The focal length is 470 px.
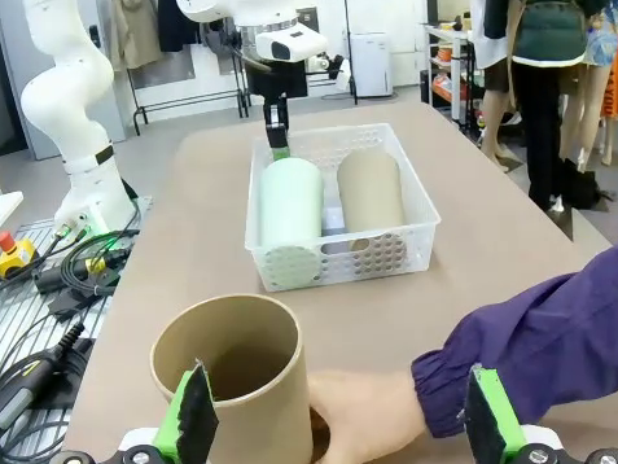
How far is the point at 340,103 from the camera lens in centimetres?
387.3

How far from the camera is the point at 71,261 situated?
0.865 meters

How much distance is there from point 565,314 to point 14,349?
836mm

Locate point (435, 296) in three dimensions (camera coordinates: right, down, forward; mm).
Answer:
(138, 70, 498)

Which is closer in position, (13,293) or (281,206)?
(281,206)

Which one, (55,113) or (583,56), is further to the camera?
(583,56)

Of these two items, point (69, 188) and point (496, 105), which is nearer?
point (496, 105)

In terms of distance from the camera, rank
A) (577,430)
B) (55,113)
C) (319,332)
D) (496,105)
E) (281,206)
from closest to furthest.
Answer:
(577,430)
(319,332)
(281,206)
(55,113)
(496,105)

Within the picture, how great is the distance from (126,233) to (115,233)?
0.080 feet

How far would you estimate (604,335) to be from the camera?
0.252 metres

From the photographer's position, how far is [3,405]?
1.768 ft

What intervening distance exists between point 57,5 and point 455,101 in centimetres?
266.4

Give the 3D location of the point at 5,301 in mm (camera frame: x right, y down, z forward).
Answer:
(-638, 142, 841)

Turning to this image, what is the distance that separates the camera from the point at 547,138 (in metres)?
1.901

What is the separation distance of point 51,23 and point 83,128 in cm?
22.4

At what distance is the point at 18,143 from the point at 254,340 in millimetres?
5570

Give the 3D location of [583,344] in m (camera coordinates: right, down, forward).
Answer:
(0.172, 0.070, 0.256)

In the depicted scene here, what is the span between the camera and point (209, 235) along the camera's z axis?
2.196 feet

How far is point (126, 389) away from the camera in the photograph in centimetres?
43.3

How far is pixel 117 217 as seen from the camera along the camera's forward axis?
980 millimetres

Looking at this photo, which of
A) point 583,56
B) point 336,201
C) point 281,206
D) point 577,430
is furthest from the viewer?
point 583,56

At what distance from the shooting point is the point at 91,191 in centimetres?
92.7

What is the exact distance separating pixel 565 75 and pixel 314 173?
1.800 meters
